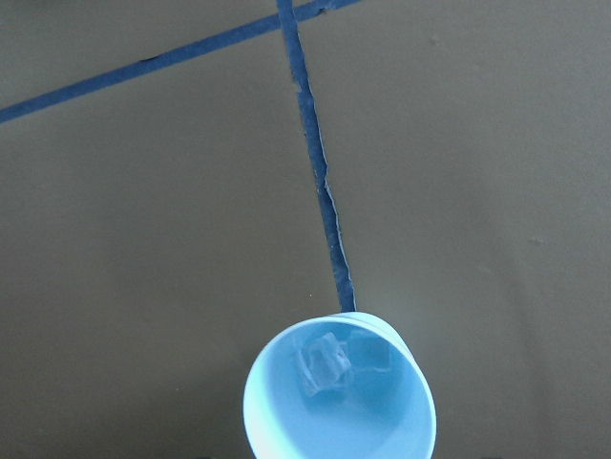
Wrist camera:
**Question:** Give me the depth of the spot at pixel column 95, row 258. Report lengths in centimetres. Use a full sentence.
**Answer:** Seen from the camera, the spot at pixel column 95, row 258 lies at a depth of 29.4 cm.

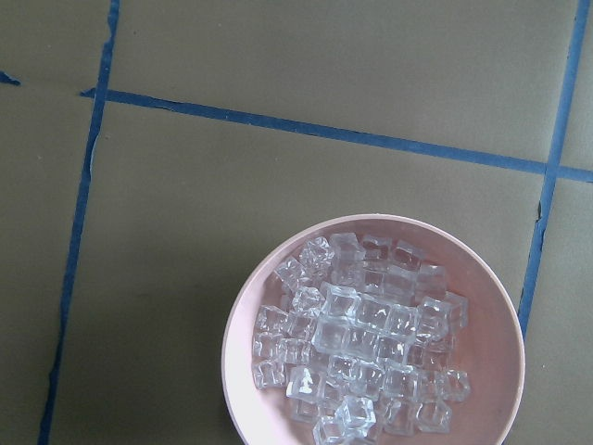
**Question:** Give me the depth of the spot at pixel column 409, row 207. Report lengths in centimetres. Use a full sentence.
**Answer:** Seen from the camera, the spot at pixel column 409, row 207 lies at a depth of 37.8 cm.

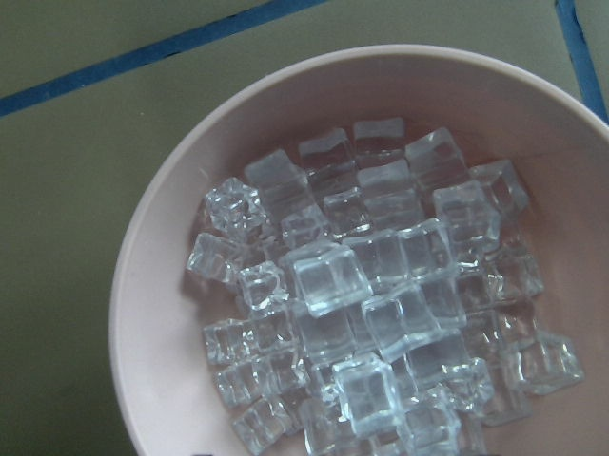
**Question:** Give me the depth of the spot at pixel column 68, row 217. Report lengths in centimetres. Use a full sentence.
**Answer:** Seen from the camera, the spot at pixel column 68, row 217 lies at a depth of 25.8 cm.

